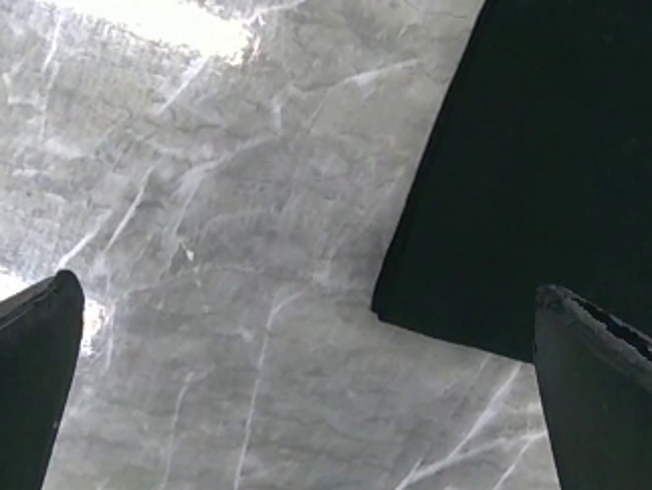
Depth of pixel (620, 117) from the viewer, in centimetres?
Approx. 25.6 cm
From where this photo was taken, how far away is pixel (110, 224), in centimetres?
Approx. 23.8 cm
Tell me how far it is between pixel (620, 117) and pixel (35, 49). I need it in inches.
Approx. 7.2 in
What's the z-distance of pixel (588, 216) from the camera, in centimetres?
Approx. 26.1 cm
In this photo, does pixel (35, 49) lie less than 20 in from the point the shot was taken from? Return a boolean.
True
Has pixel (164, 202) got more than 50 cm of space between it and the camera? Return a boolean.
False
